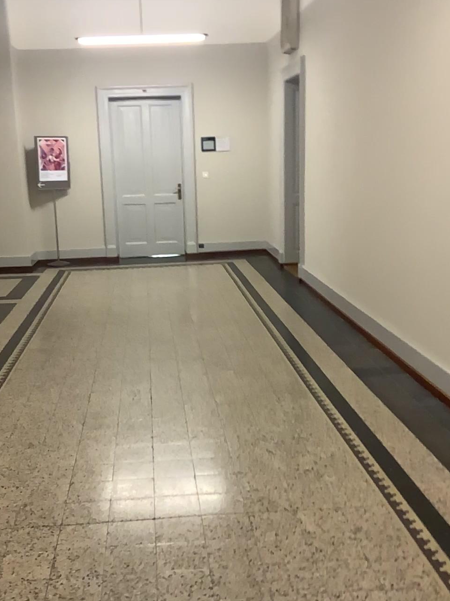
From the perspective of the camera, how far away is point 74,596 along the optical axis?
8.67 feet

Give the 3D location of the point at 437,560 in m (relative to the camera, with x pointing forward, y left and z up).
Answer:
(2.84, -0.79, -0.97)

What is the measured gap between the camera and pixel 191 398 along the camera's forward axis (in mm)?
4688

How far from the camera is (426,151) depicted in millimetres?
4650

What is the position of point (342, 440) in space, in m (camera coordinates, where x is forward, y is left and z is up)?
(4.00, -0.62, -0.74)

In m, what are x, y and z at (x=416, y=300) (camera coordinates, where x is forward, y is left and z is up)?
(4.87, -1.23, 0.00)

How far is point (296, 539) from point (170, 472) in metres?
0.85

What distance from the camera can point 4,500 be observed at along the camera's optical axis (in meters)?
3.38

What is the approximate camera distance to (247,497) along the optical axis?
3.39 m

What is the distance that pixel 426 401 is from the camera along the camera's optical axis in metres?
4.48

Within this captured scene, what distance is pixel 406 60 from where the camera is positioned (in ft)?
16.2

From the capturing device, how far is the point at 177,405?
15.0 feet

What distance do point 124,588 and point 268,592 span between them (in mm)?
516

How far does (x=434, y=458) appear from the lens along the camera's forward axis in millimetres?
3722
